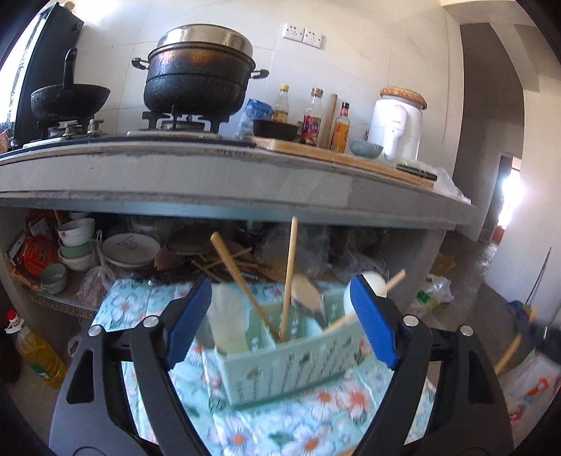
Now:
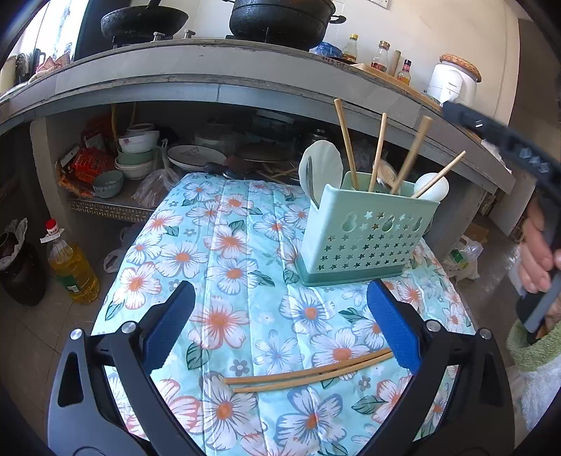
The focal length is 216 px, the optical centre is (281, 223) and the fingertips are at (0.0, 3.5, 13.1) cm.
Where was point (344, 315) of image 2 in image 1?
[273, 438]
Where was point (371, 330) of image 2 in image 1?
[303, 449]
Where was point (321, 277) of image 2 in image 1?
[246, 404]
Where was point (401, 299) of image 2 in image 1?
[341, 409]
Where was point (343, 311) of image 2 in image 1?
[271, 434]
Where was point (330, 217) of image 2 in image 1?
[226, 374]
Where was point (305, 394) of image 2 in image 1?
out of view
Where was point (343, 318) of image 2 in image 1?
[272, 441]
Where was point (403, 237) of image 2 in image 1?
[332, 356]
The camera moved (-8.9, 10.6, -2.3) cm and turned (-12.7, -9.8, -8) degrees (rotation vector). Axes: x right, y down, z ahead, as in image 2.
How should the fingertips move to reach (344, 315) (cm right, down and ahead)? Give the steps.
Match in image 1: (273, 438)
Lens distortion: too large to triangulate
Depth ≈ 24.1 cm
Right of the camera ≈ 7.7 cm
Down from the camera ≈ 11.3 cm
From the fingertips = (right, down, depth) − fingertips = (7.7, 11.3, 24.1) − (0.0, 3.5, 13.1) = (7.7, 7.8, 11.0) cm
Is that point where the fingertips would close? no
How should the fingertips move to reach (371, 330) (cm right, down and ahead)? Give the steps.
Match in image 1: (303, 449)
Lens distortion: too large to triangulate
Depth ≈ 22.2 cm
Right of the camera ≈ 10.9 cm
Down from the camera ≈ 13.0 cm
From the fingertips = (right, down, depth) − fingertips = (10.9, 13.0, 22.2) − (0.0, 3.5, 13.1) = (10.9, 9.5, 9.1) cm
Is that point where the fingertips would close? no
